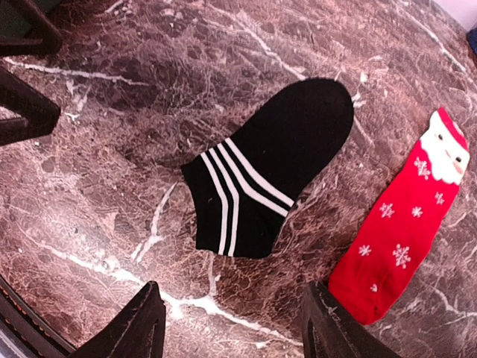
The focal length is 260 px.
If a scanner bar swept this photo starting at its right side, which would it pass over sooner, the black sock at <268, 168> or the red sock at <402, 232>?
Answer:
The red sock
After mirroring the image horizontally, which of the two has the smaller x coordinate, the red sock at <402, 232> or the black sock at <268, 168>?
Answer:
The red sock
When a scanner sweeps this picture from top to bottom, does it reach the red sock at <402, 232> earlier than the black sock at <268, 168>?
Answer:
No
